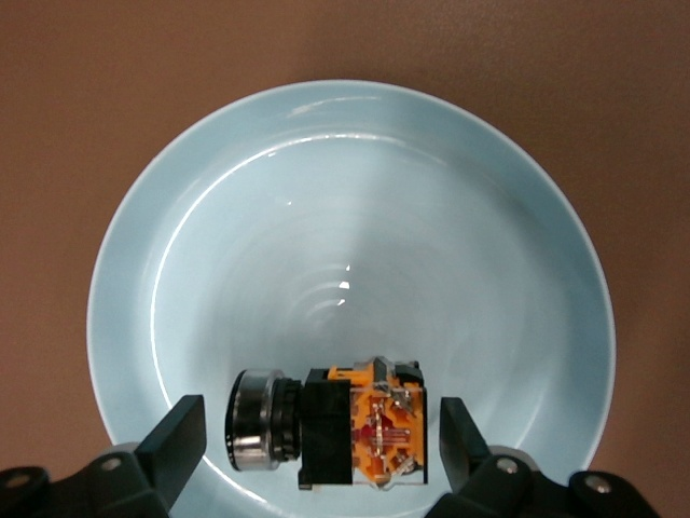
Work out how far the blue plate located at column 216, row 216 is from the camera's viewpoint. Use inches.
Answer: Around 6.3 inches.
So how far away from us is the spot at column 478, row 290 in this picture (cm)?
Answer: Its depth is about 15.2 centimetres.
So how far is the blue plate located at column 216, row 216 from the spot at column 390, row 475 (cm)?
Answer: Approximately 11.1 centimetres.
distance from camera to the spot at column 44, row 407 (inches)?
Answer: Roughly 7.3 inches.
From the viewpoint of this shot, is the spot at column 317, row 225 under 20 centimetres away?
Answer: Yes.
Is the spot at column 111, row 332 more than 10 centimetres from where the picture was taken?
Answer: Yes.
